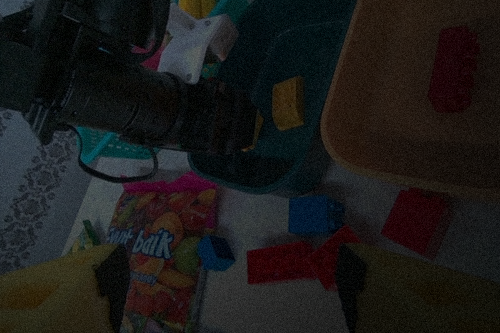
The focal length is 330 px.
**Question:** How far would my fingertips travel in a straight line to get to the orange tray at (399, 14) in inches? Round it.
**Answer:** 13 in.

